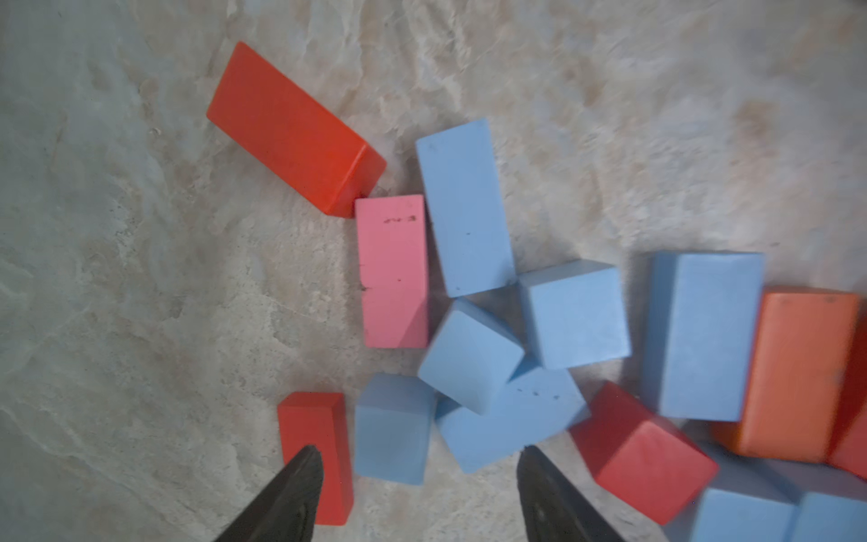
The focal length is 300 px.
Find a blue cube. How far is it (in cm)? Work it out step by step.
Pixel: (392, 427)
Edges: (354, 420), (430, 433)
Size in pixels = √((430 − 354)² + (433 − 420)²) = 77 px
Actual size ≈ 3.0 cm
Distance = focal length × actual size / size in pixels = 300 × 3.0 / 77 = 11.7 cm
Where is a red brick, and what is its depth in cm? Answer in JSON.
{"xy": [312, 422], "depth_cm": 13.8}
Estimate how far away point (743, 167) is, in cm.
11.1
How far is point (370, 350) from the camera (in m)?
0.144
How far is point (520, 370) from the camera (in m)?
0.122
